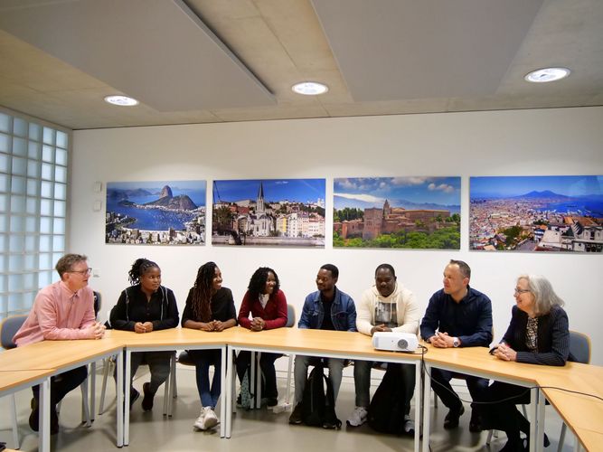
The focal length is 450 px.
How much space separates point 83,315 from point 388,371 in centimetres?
239

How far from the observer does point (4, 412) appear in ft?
11.9

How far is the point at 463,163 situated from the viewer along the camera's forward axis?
4.58 metres

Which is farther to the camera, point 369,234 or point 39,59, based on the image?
point 369,234

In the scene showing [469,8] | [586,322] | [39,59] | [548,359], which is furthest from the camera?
[586,322]

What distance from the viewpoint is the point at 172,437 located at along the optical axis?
3.27 m

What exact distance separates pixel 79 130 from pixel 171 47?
3406 millimetres

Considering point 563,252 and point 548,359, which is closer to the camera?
point 548,359

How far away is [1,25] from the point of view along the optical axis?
2631 millimetres

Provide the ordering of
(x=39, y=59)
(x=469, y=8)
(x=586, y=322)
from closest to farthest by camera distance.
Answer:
1. (x=469, y=8)
2. (x=39, y=59)
3. (x=586, y=322)

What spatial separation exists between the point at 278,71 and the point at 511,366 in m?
2.69

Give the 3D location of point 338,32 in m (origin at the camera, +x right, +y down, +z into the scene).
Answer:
(0.21, -1.12, 2.60)

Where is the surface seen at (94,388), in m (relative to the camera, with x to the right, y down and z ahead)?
(-1.66, 1.30, 3.59)

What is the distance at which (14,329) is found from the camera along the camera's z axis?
341 cm

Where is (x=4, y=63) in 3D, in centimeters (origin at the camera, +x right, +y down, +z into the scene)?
(-236, -129, 356)

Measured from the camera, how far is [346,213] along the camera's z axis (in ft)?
15.9

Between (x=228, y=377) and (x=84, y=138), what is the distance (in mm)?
3921

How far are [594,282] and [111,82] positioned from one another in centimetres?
467

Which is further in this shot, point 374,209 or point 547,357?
point 374,209

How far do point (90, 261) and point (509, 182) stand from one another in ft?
16.0

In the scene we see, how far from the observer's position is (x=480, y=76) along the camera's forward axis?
325 centimetres

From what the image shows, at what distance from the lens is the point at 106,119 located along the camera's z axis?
17.1 ft

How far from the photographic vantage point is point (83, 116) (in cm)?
504
